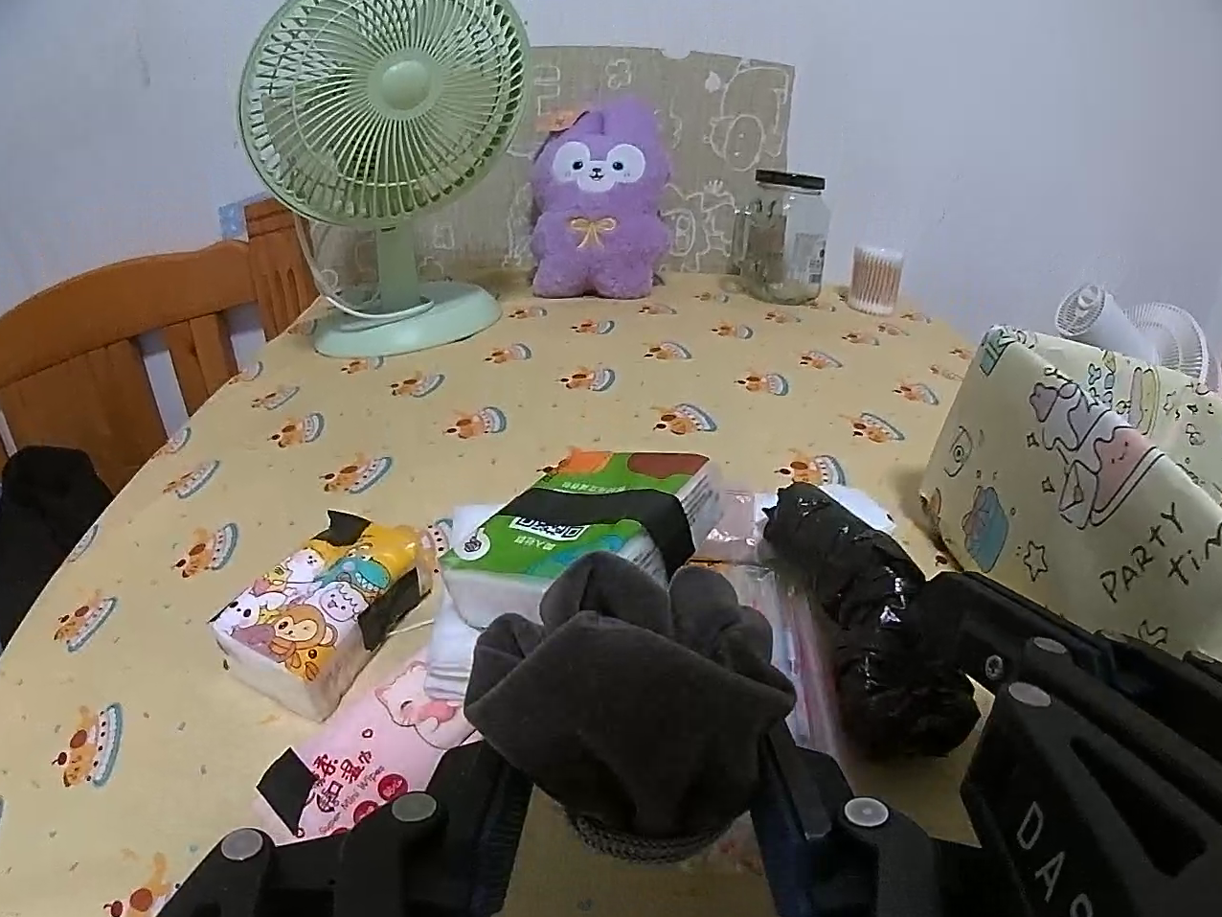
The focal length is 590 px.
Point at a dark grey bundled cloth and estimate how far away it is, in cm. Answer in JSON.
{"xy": [627, 690], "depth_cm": 8.5}
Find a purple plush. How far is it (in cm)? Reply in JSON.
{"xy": [594, 199], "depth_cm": 49.8}
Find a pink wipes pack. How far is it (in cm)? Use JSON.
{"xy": [369, 757], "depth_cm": 14.8}
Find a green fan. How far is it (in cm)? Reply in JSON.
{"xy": [383, 132], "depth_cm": 29.3}
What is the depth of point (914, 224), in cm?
62.4
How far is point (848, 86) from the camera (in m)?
0.510
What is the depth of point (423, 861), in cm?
6.8
